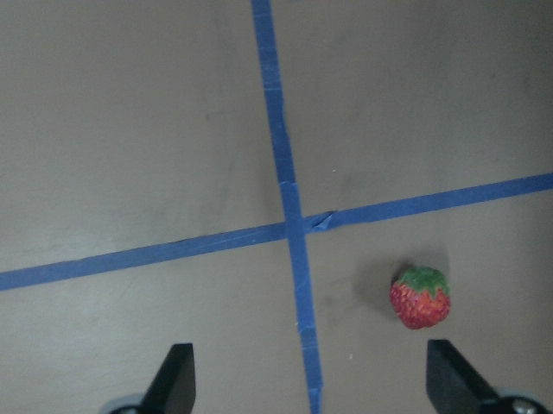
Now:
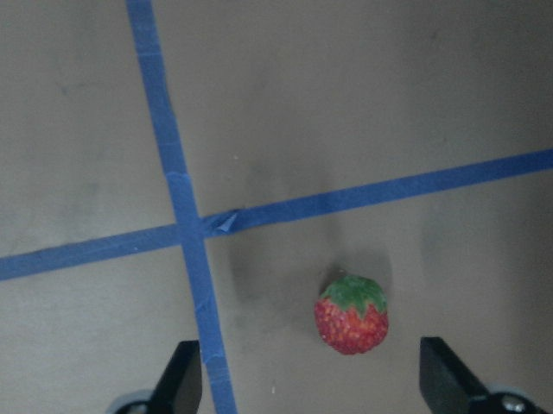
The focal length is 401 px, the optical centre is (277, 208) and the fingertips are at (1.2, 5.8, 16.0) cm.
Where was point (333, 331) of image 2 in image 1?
[409, 309]
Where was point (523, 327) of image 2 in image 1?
out of view
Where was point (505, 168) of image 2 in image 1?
[543, 183]
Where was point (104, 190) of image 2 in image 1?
[233, 194]
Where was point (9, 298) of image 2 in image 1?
[157, 278]
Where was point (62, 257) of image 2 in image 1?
[198, 246]
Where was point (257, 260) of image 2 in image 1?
[345, 252]
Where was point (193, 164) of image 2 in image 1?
[300, 175]
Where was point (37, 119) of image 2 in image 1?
[186, 139]
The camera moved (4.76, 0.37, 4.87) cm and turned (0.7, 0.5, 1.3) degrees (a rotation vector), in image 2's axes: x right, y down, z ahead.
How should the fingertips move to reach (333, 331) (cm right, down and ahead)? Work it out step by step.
In image 1: (409, 309)
Lens distortion: small
Without the rotation = (409, 309) rotated by (-0.7, -0.5, -1.3) degrees = (408, 311)
Parallax in x = 408 - 333 = 75 px
Pixels from centre = 408 - 277 = 131 px
Depth = (focal length · move right - pixels from centre · move ahead) / parallax = (401 · 4.76 - 131 · 4.87) / 75 = (1908.76 - 637.97) / 75 = 1270.79 / 75 = 16.9 cm
Right of the camera = (x - centre x) · depth / focal length = (333 - 277) · 16.9 / 401 = 2.4 cm
Down from the camera = (y - centre y) · depth / focal length = (331 - 208) · 16.9 / 401 = 5.2 cm
Offset = (right, down, depth) - fingertips = (2.4, 5.2, 16.9) - (1.2, 5.8, 16.0) = (1.2, -0.6, 0.9) cm
Between the fingers? maybe
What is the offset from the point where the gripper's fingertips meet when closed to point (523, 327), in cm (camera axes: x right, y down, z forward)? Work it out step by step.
In image 1: out of view, so can't triangulate
Depth ≈ 21.1 cm
Right of the camera = (x - centre x) · depth / focal length = (523 - 277) · 21.1 / 401 = 12.9 cm
Down from the camera = (y - centre y) · depth / focal length = (327 - 208) · 21.1 / 401 = 6.3 cm
Offset = (right, down, depth) - fingertips = (12.9, 6.3, 21.1) - (1.2, 5.8, 16.0) = (11.7, 0.5, 5.1) cm
Between the fingers? no
